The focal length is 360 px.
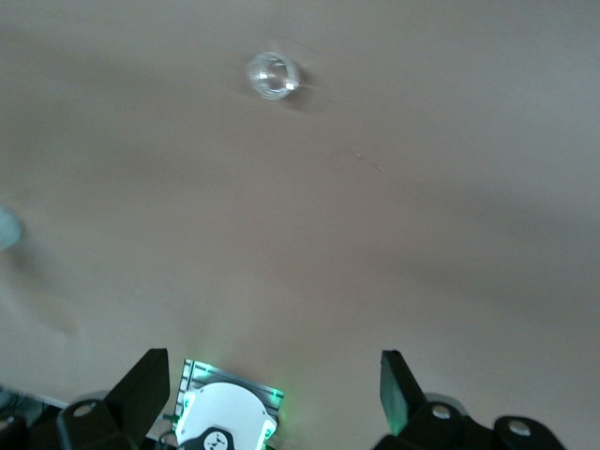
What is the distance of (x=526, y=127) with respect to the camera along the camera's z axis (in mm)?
433

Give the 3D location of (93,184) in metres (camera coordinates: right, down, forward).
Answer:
(-0.324, -0.065, 0.558)

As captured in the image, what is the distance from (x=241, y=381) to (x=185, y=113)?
0.487 meters

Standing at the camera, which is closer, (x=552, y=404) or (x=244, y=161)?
(x=244, y=161)

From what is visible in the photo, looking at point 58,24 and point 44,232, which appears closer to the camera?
point 58,24

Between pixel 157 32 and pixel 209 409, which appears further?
pixel 209 409

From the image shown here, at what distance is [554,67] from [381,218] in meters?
0.263

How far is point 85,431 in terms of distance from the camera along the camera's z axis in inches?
3.66

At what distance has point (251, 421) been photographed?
65.5 cm

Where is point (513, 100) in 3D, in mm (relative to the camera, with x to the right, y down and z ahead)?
(248, -148, 424)

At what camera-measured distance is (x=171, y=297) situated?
24.67 inches

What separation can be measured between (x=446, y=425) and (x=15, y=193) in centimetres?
71.6

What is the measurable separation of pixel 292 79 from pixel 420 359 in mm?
478

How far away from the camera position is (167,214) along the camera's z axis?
560 millimetres

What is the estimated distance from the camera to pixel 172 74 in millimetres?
472

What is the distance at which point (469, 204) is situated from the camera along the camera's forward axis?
482 mm

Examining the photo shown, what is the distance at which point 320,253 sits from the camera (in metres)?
0.546

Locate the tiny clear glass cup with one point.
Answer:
(273,76)
